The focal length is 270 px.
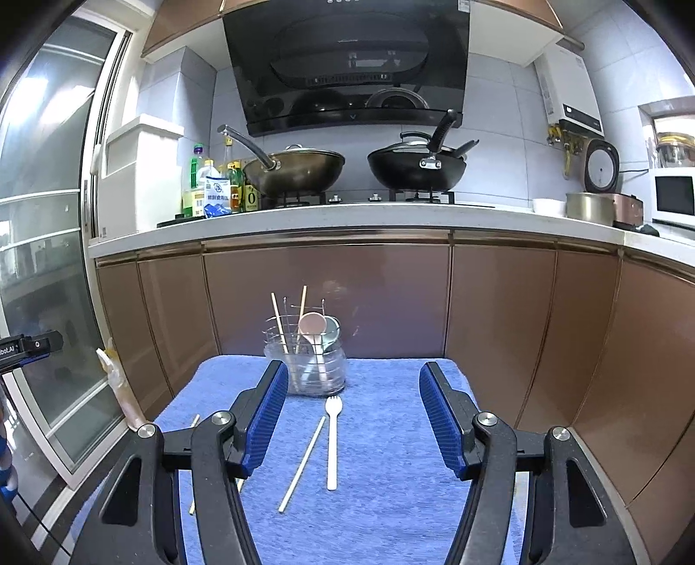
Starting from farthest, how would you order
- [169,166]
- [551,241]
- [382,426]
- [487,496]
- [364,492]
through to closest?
[169,166]
[551,241]
[382,426]
[364,492]
[487,496]

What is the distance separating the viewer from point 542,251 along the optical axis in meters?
0.505

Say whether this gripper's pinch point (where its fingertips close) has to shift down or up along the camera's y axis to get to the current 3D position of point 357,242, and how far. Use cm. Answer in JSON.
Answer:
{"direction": "up", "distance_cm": 14.4}

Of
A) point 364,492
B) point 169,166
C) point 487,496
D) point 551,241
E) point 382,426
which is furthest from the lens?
point 169,166

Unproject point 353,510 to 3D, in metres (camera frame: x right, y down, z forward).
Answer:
(0.000, 0.252, 0.242)

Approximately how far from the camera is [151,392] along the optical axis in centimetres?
70.6

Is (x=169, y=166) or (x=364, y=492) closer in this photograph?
(x=364, y=492)

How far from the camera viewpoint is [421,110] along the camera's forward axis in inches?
32.95

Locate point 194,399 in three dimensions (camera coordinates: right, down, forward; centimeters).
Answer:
(-31.8, 20.6, 43.8)

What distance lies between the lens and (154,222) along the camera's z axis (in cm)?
60.5

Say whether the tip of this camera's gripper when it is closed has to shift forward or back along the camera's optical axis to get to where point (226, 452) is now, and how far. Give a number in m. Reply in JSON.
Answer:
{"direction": "back", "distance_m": 0.067}

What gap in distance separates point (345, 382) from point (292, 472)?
8.50 inches

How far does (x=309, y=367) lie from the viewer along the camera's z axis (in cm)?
46.1

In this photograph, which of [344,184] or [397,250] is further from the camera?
[344,184]

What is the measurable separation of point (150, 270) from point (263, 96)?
2.474 ft

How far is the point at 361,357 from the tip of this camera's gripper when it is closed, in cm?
48.6

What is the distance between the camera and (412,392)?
1.532ft

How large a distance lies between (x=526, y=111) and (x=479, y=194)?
0.540m

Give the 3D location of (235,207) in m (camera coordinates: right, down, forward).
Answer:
(-0.417, -0.314, 0.841)

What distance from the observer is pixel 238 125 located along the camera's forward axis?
0.949m

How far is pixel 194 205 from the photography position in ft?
2.299

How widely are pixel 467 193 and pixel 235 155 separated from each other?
1.017 metres

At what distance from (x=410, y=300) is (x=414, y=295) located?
0.047 ft

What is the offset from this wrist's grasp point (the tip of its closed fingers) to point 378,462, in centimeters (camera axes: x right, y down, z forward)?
(3.2, 19.2, 18.7)

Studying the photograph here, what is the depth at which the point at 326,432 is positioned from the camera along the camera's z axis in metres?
0.379

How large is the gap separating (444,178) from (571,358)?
65.3 cm

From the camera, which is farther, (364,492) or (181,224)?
(181,224)
